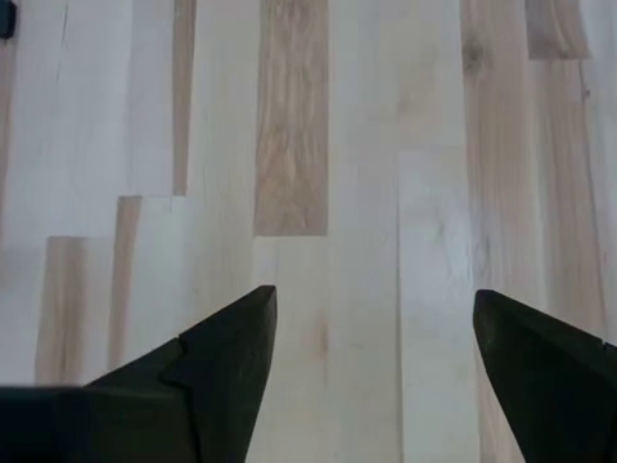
(1) Compared with the spot at (80, 153), is the spot at (8, 410) farther from the camera?
Solution: No.
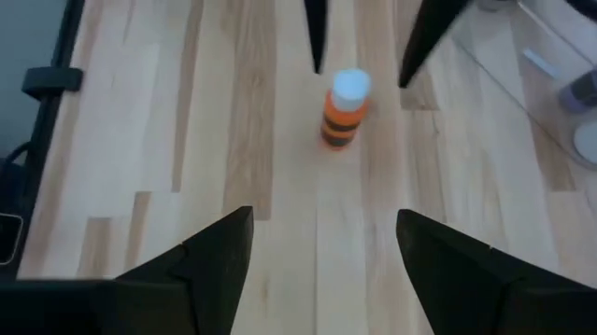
(2) Compared with the spot at (100, 231), is the spot at (537, 40) farther from the camera?
Solution: Yes.
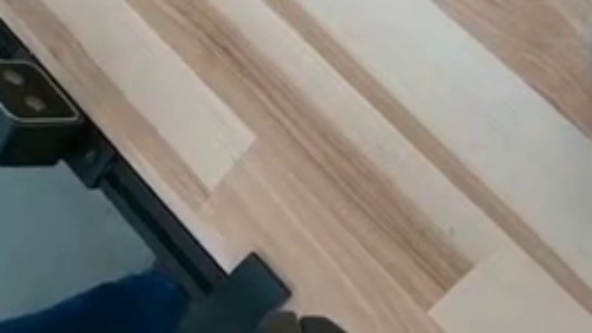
(3) Compared with the spot at (19, 182), is the spot at (461, 291) farther from the camera?
Solution: No.
